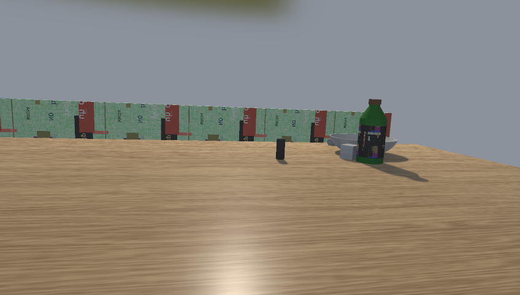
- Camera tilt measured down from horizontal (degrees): 9
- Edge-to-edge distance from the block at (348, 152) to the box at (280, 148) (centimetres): 16.1
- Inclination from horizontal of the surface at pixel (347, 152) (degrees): 90
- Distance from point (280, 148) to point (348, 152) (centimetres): 18.6
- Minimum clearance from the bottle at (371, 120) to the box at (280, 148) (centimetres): 18.6
